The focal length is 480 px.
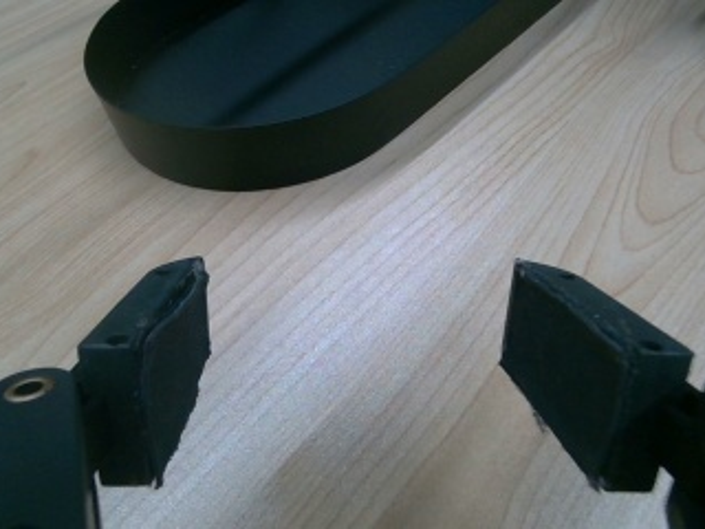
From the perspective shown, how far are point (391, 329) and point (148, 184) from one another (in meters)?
0.119

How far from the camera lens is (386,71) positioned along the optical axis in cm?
22.4

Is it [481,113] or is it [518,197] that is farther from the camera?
[481,113]

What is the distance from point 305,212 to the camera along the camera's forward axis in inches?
7.04

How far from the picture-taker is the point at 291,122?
0.166 metres

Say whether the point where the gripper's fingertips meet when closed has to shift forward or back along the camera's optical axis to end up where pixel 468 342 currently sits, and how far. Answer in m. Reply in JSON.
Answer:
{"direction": "forward", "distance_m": 0.033}

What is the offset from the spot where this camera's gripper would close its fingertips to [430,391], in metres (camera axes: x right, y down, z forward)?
(0.022, 0.029, 0.024)

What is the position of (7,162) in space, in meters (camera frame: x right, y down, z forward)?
(-0.158, -0.047, 0.204)

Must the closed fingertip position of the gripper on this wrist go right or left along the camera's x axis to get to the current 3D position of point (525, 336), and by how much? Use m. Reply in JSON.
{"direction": "right", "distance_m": 0.033}

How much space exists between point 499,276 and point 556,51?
13.4 cm

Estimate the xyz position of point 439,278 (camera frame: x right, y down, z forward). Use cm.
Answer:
(2.8, 0.5, 15.9)

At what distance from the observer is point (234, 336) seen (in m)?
0.149

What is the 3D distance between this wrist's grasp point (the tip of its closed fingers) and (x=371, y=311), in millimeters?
41

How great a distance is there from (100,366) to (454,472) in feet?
0.310

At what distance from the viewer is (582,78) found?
0.218 meters

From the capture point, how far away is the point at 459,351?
0.144 metres

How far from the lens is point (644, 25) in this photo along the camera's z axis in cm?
23.8

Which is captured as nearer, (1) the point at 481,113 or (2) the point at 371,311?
(2) the point at 371,311

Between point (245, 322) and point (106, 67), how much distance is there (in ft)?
0.483

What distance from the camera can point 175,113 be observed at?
21.3 centimetres

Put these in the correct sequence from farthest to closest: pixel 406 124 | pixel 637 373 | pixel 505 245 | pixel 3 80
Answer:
pixel 3 80
pixel 406 124
pixel 505 245
pixel 637 373

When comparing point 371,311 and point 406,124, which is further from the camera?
point 406,124

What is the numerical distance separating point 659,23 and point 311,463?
0.839 feet

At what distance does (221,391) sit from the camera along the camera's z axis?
0.139 m

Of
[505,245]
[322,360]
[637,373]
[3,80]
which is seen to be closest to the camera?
[637,373]

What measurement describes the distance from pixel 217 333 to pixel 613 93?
0.620 ft

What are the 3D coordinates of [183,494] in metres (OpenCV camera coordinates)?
(-0.045, 0.061, 0.122)
